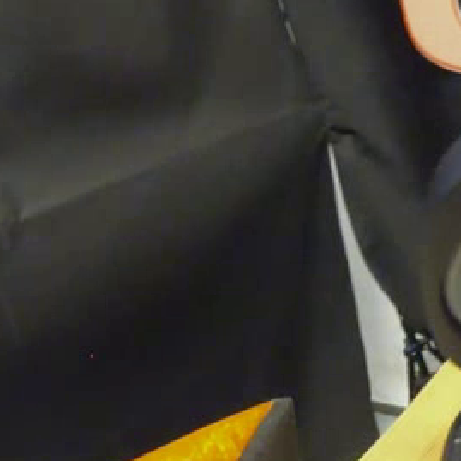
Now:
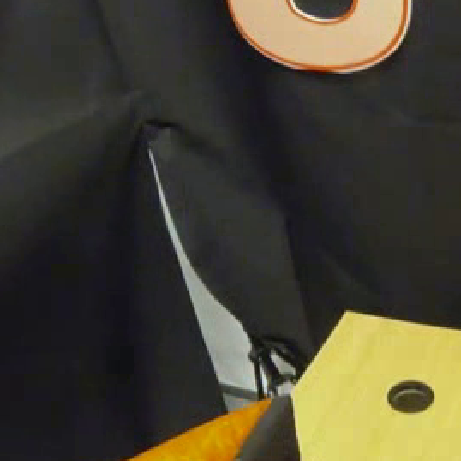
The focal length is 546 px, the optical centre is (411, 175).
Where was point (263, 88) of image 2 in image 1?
[430, 95]
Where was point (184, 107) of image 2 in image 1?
[360, 117]
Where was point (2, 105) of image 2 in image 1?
[214, 97]
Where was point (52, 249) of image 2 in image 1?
[246, 225]
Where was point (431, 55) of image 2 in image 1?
out of view
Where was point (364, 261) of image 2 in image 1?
out of view
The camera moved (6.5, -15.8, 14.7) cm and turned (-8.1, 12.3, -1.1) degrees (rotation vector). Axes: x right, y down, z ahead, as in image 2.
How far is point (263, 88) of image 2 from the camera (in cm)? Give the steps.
In image 1: (430, 95)
Lens distortion: too large to triangulate
Estimated depth ≈ 75.1 cm
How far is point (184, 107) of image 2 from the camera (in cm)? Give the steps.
In image 1: (360, 117)
Lens distortion: too large to triangulate
Estimated depth ≈ 84.1 cm
